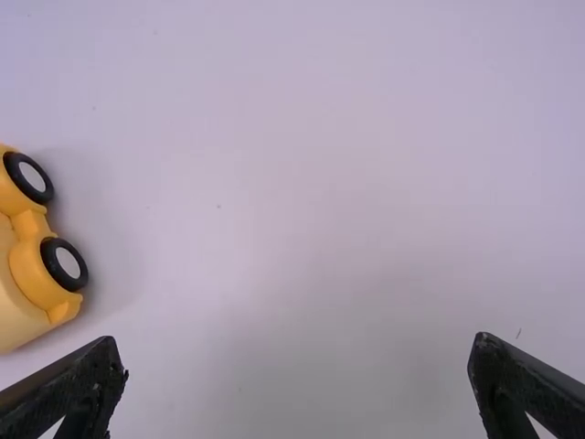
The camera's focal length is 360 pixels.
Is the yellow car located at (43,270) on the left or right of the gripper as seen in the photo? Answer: Left
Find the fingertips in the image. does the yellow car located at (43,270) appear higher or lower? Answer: Higher
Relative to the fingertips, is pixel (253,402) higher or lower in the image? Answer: Lower
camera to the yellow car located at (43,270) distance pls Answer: ~147mm
